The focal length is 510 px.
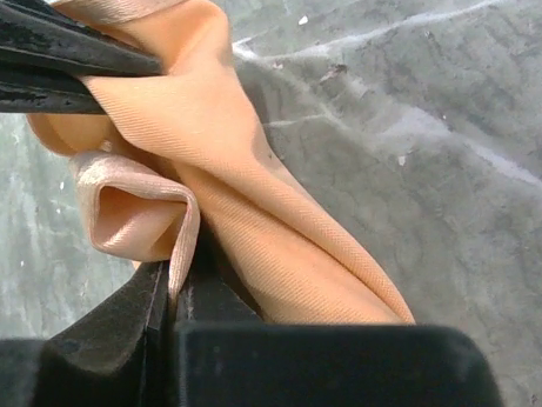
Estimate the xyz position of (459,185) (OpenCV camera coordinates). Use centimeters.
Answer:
(4.2, -0.4, 12.0)

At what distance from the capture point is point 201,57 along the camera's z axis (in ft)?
0.403

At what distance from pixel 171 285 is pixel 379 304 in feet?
0.143

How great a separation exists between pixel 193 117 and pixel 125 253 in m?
0.035

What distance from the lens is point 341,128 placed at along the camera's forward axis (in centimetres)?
13.9

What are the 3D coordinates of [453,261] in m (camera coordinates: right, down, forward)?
(0.040, 0.013, 0.119)

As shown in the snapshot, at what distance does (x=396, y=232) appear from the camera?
0.127m

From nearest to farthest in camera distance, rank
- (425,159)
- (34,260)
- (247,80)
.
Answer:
(425,159)
(247,80)
(34,260)

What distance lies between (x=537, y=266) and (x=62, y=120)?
0.361 ft

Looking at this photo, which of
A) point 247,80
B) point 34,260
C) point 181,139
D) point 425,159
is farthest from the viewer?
point 34,260

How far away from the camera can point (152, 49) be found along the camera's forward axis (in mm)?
121

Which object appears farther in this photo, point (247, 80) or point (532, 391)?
point (247, 80)

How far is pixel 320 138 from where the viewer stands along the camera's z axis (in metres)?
0.142

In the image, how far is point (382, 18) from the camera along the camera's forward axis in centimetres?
13.5

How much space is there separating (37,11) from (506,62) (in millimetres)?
103

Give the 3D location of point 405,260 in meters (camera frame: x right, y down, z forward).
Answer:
(0.031, 0.013, 0.125)

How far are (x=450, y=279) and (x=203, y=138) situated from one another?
0.206ft

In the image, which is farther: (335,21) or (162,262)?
(335,21)

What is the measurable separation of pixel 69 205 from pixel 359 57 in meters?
0.134

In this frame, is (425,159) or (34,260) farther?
(34,260)

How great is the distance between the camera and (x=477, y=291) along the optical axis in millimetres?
116

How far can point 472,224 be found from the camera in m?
0.118

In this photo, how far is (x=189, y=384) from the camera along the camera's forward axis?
0.103ft
